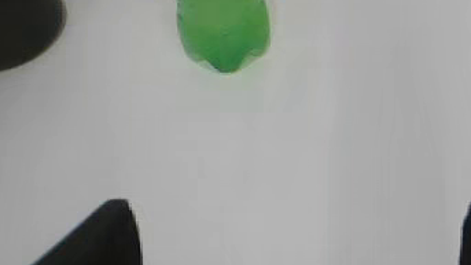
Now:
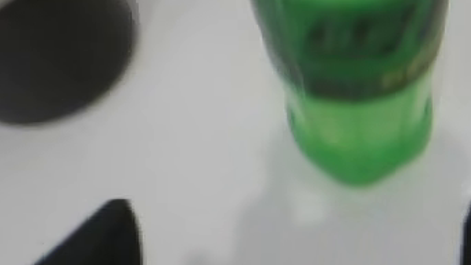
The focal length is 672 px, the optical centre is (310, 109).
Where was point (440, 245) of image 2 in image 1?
[284, 89]
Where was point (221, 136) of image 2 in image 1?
[133, 57]
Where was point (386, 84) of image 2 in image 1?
out of view
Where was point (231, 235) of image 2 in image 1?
[148, 107]
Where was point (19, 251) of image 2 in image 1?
out of view
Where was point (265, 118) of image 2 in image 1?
[162, 44]
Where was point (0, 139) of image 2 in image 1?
out of view
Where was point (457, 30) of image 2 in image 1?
out of view
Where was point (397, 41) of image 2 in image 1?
out of view
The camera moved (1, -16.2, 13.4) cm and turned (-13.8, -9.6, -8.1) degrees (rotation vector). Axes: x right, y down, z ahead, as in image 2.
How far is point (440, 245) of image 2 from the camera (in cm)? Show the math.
In image 1: (284, 89)
Lens distortion: small
With the camera's turn undone = (284, 89) rotated by (13.8, 9.6, 8.1) degrees = (414, -74)
Shift in y = -74 - 245 = -319 px
Pixels from centre = -74 - 109 = -183 px
Depth = (focal length · move down - pixels from centre · move ahead) / shift = (672 · (-16.2) - (-183) · 13.4) / (-319) = (-10886.4 - (-2452.2)) / (-319) = -8434.2 / (-319) = 26.4 cm
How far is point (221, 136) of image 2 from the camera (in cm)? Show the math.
In image 1: (133, 57)
Lens distortion: small
With the camera's turn undone = (133, 57) rotated by (13.8, 9.6, 8.1) degrees = (264, -126)
Shift in y = -126 - 136 = -262 px
Pixels from centre = -126 - 109 = -235 px
Depth = (focal length · move down - pixels from centre · move ahead) / shift = (672 · (-16.2) - (-235) · 13.4) / (-262) = (-10886.4 - (-3149)) / (-262) = -7737.4 / (-262) = 29.5 cm
